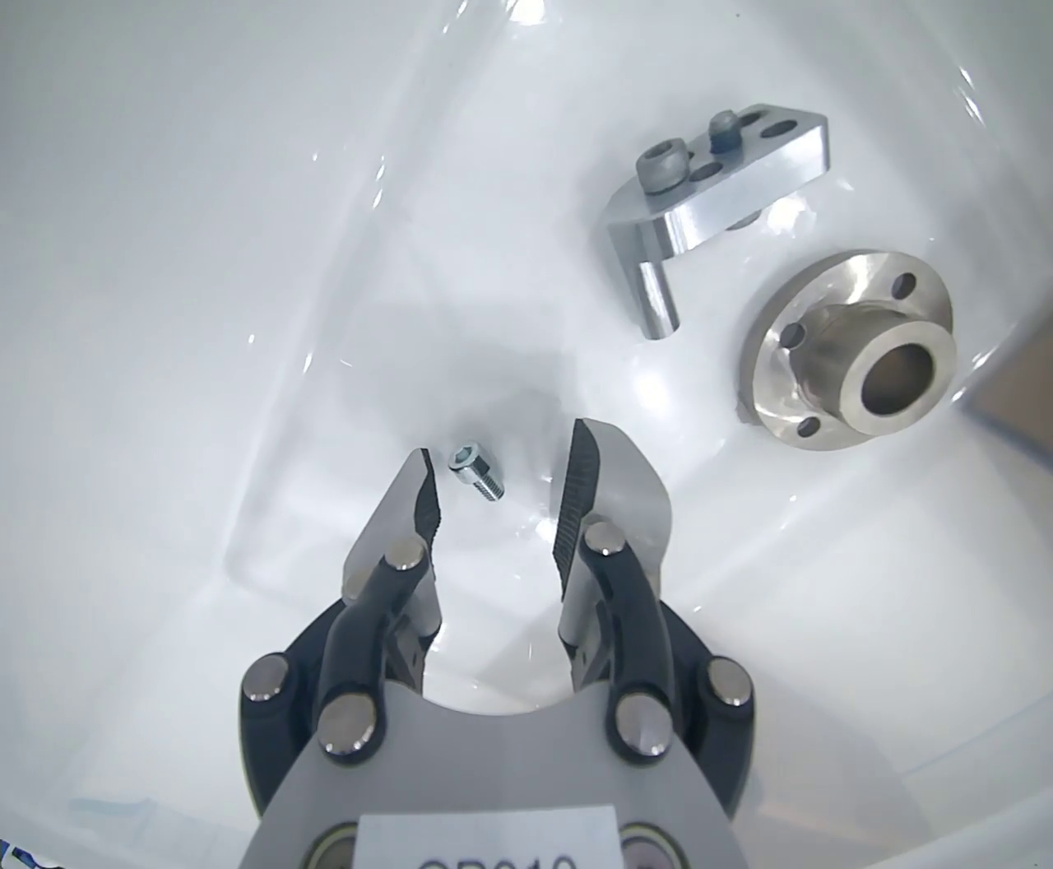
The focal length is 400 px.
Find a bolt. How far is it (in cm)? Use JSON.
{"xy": [475, 468], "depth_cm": 12.6}
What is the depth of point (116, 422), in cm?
12.7
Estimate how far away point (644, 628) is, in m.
0.07
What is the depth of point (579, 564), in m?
0.08
